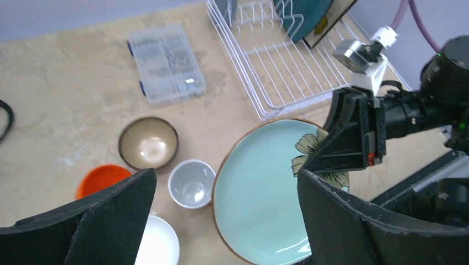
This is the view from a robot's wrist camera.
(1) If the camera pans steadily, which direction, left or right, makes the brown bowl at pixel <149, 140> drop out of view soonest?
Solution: right
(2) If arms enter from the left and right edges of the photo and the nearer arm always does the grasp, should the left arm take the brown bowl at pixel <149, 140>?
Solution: yes
